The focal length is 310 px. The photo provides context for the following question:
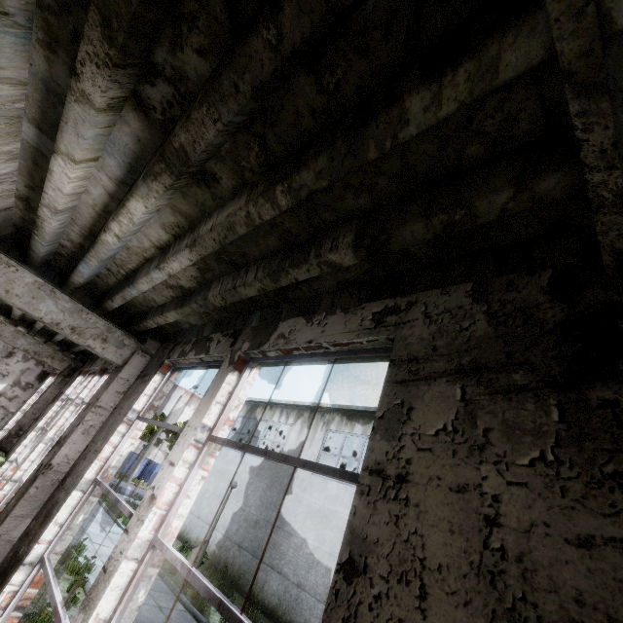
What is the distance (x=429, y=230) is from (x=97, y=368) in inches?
339

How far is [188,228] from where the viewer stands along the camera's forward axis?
2648mm

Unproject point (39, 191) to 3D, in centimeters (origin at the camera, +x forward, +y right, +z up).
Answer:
(305, -267, 118)

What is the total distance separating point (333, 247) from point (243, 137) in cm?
82

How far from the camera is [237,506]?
15508 millimetres

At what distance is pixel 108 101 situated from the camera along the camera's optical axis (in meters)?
1.79

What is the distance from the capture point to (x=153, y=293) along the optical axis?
4016 mm

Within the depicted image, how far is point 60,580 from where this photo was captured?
750 cm

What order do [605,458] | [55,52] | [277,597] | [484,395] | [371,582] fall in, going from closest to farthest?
1. [605,458]
2. [371,582]
3. [484,395]
4. [55,52]
5. [277,597]

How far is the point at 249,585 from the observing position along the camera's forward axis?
40.8 feet

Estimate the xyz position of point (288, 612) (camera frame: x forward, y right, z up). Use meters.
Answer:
(10.88, -0.80, -10.52)

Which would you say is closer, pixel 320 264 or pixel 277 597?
pixel 320 264

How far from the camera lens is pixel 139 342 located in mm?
5168

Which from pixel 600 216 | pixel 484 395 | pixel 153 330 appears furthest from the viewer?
pixel 153 330

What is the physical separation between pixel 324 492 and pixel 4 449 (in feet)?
34.6

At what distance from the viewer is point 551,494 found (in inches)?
39.9

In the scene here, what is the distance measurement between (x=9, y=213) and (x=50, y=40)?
2804 mm

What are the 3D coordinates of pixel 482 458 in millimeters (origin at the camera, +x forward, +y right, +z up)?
(1200, 658, -568)

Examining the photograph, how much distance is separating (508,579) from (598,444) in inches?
20.3

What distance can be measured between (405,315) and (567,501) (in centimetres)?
116

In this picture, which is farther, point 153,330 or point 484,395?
point 153,330

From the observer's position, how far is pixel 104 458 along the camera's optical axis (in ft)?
12.5

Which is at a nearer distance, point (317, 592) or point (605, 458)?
point (605, 458)
